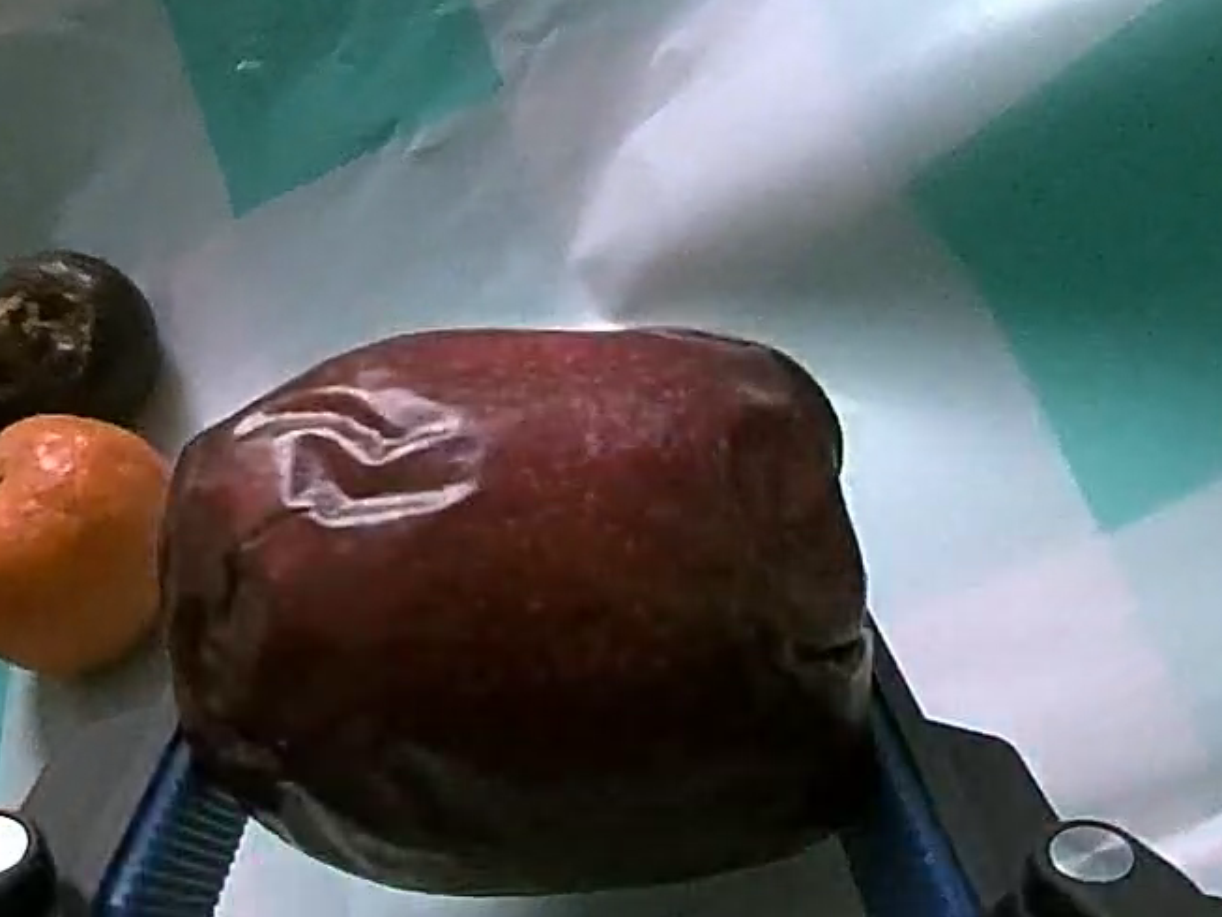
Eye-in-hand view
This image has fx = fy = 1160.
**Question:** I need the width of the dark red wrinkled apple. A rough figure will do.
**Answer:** In reality, the dark red wrinkled apple is 6 centimetres wide.

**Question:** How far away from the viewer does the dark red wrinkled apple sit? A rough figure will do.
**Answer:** The distance from the camera to the dark red wrinkled apple is 8 centimetres.

